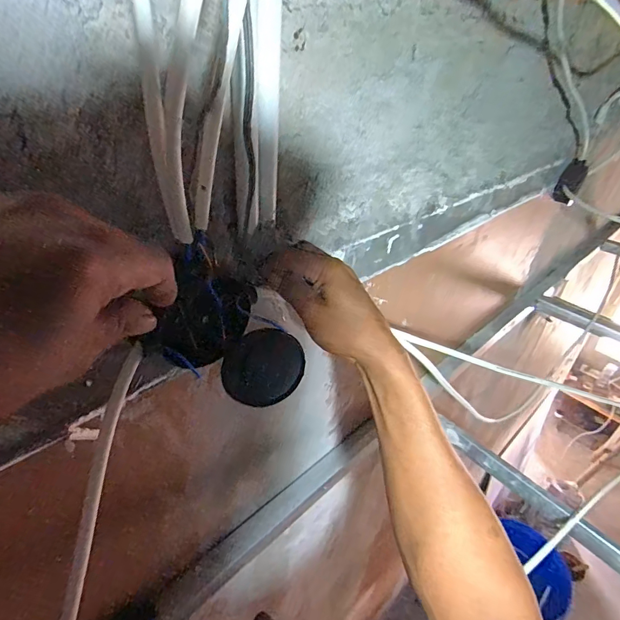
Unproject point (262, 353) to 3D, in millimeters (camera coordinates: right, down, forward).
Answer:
(-47, 43, 398)

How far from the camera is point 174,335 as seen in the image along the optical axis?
1.146ft

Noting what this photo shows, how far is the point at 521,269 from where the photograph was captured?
38.83 inches

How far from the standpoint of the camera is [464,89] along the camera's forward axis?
53.3 centimetres

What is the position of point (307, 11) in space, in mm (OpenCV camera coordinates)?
(-2, -255, 346)

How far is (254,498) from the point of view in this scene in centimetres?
58.0

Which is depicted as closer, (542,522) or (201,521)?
(201,521)

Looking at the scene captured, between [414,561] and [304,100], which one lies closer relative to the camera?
[414,561]

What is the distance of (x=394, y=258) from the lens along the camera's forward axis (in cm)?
54.6

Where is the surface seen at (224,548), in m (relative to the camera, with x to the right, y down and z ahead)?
(-0.117, 0.327, 0.553)

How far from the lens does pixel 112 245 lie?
0.305 meters

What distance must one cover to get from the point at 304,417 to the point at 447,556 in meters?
0.296

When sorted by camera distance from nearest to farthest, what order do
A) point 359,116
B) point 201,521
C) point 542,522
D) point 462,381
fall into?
1. point 359,116
2. point 201,521
3. point 542,522
4. point 462,381

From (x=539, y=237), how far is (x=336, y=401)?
668 millimetres

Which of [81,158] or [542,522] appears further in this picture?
[542,522]

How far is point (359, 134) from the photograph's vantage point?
1.444 feet

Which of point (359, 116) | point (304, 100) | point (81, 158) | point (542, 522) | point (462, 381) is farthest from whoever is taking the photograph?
point (462, 381)

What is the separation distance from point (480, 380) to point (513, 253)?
17.57 inches

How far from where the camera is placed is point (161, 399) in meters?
0.376

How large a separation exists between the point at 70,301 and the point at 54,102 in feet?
0.431

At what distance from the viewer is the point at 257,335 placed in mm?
392

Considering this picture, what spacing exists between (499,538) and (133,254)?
0.361 m

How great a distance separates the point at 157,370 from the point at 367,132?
1.079 feet
